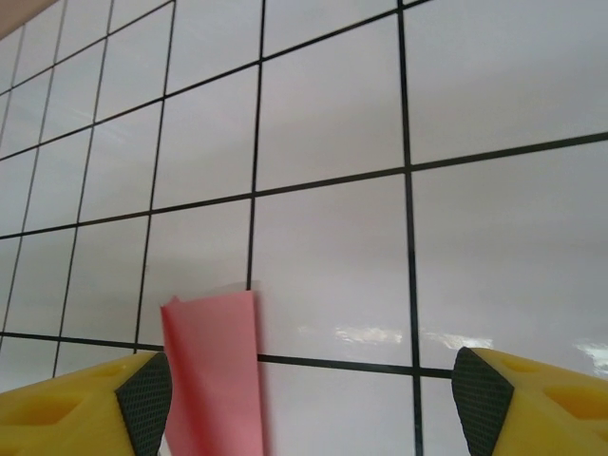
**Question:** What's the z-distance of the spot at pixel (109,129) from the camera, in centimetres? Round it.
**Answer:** 35 centimetres or so.

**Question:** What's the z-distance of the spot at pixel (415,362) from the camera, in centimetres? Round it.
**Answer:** 17 centimetres or so.

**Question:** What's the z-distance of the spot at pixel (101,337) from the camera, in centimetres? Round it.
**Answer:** 29 centimetres or so.

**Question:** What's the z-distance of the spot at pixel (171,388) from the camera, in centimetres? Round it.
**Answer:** 10 centimetres or so.

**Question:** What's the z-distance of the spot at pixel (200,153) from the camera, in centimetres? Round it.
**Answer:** 28 centimetres or so.

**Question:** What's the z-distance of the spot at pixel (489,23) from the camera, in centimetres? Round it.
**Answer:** 19 centimetres or so.

